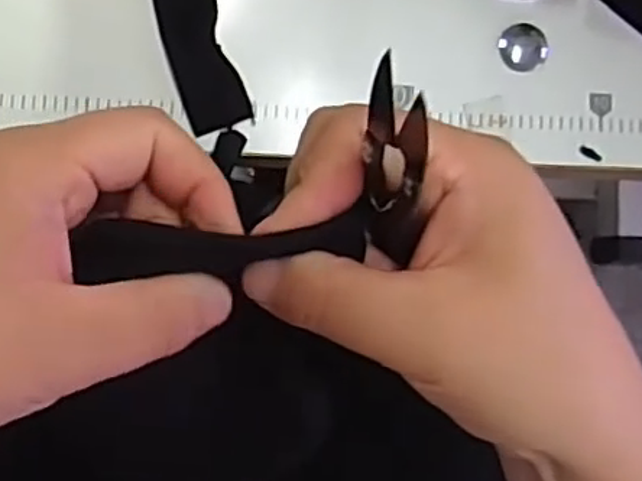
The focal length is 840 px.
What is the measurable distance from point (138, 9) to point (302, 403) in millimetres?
239

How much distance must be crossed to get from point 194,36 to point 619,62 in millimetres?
211

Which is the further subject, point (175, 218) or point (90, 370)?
point (175, 218)

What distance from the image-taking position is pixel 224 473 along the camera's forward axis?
482 mm

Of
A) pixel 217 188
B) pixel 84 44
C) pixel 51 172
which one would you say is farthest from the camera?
pixel 84 44

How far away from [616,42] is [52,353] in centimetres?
33.3

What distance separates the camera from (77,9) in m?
0.383

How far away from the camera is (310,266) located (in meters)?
0.223

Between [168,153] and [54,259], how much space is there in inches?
1.61

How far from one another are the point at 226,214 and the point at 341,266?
0.034m

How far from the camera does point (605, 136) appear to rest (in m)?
0.423

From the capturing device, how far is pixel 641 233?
3.903 feet

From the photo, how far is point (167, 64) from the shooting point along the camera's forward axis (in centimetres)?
38.8

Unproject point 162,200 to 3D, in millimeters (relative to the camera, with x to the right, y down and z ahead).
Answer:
(-44, -11, 229)

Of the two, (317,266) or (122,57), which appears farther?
(122,57)

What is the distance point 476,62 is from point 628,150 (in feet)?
0.281

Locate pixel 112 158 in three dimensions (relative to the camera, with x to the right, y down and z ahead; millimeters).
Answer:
(-54, -21, 210)

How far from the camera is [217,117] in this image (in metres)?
0.389

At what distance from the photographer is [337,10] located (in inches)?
15.89

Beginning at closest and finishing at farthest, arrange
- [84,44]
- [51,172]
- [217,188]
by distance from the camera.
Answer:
[51,172]
[217,188]
[84,44]

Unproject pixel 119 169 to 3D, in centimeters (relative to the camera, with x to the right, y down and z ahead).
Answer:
(-5.3, -1.8, 21.3)

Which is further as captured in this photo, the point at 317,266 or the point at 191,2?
the point at 191,2

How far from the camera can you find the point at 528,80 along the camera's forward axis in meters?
0.419
